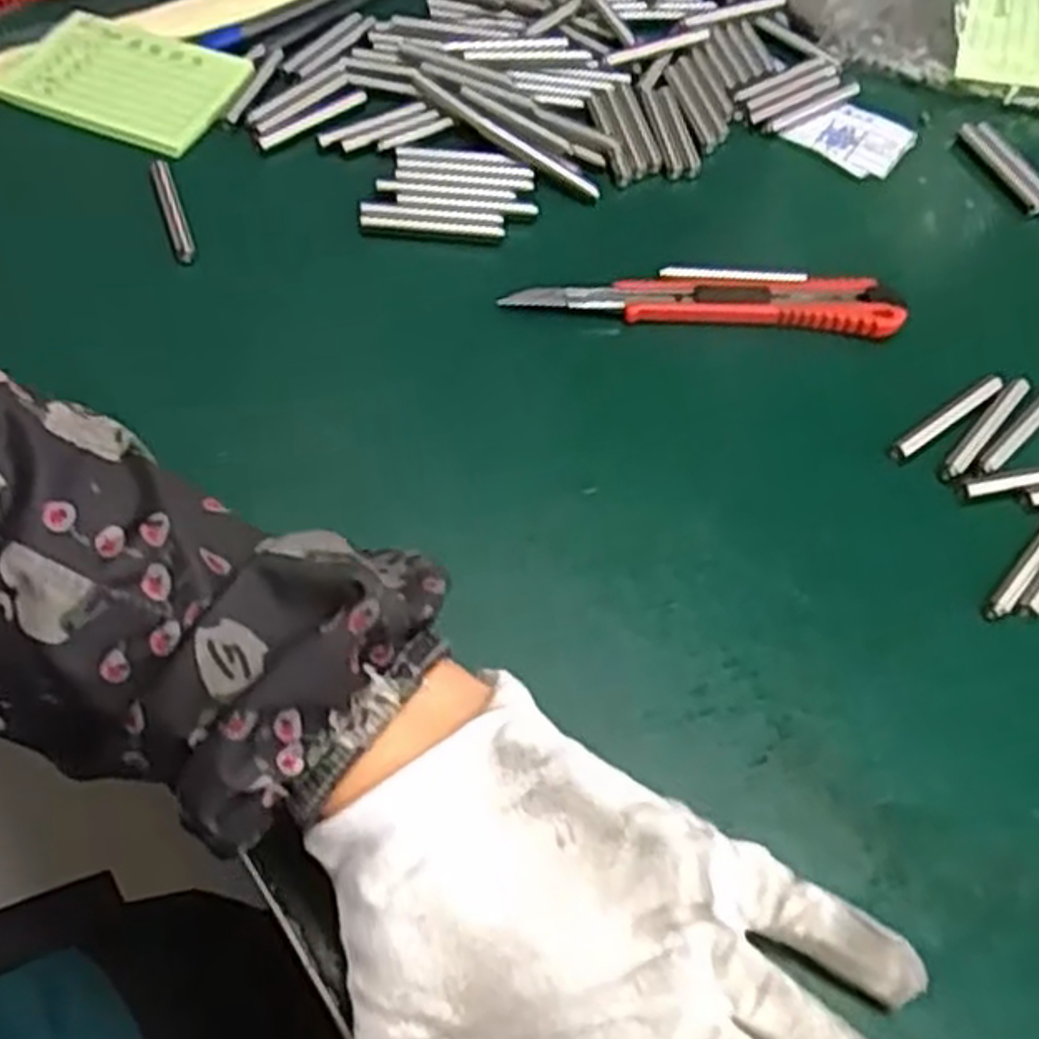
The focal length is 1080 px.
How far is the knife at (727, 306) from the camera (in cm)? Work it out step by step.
Edges: (501, 299), (908, 317)
True span across the line of sight ≈ 16.0 cm
Apparent span = √((908 - 501)² + (317 - 299)²) = 407 px
Distance = focal length × true span / apparent span = 1080 × 16.0 / 407 = 42.5 cm
